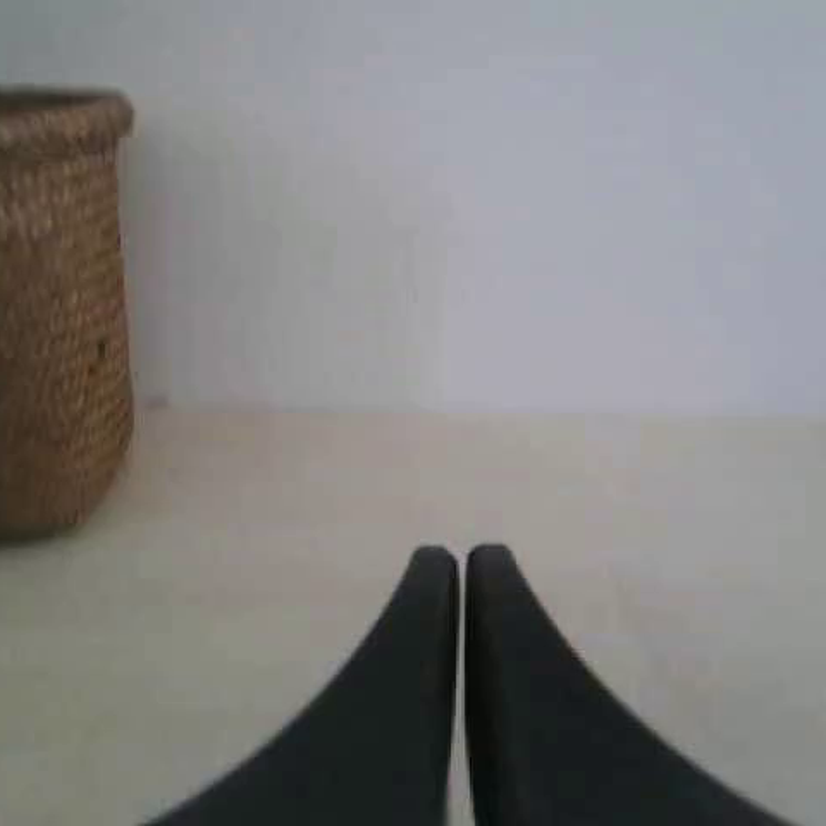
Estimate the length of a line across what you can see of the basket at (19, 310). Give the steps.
Actual span ≈ 30.3 cm
Opposite edges: (29, 90), (29, 539)
Span in the image = 539 - 90 = 449 px
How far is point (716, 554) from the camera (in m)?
0.527
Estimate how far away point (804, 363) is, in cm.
69.6
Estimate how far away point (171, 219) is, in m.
0.636
